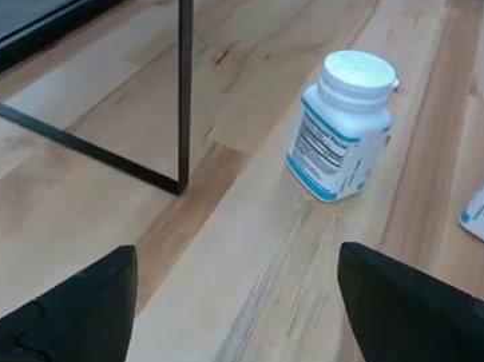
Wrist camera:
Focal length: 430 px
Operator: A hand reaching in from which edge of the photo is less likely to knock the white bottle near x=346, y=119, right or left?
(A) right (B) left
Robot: (B)
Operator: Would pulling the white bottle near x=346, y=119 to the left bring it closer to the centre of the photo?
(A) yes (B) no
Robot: (A)
